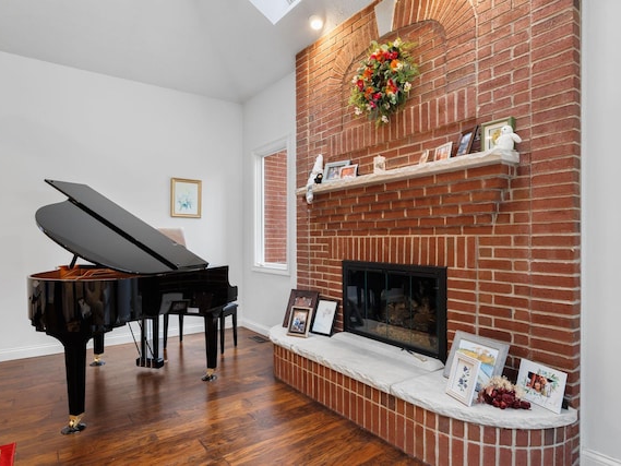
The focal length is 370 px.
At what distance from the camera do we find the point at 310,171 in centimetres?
365

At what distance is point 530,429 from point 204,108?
14.9 ft

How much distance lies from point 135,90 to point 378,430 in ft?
13.9

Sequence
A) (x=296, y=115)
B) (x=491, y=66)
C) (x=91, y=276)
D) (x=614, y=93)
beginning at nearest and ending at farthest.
(x=614, y=93)
(x=491, y=66)
(x=91, y=276)
(x=296, y=115)

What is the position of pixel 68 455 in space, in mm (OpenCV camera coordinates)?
(-1321, 1213, 2000)

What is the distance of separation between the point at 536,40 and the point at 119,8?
326 centimetres

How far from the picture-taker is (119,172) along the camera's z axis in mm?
4153

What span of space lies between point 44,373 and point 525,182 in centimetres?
396

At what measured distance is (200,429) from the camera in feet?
7.49

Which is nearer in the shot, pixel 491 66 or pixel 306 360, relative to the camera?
pixel 491 66

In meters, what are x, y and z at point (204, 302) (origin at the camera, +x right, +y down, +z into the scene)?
(-0.82, 0.54, 2.85)

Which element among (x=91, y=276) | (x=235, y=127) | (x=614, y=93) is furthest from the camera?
(x=235, y=127)

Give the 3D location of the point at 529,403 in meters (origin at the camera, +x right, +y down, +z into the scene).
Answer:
(1.07, 0.83, 1.86)

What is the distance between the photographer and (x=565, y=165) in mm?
1871

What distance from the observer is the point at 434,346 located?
2511 millimetres

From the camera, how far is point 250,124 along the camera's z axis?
4864 mm

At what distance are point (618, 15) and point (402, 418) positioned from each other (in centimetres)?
225

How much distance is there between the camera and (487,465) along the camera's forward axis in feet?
5.76

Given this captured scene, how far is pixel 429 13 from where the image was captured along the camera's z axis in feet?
8.40

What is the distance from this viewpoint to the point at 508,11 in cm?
213

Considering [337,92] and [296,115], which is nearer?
[337,92]

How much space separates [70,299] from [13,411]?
1096 millimetres

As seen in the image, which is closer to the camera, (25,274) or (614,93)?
(614,93)
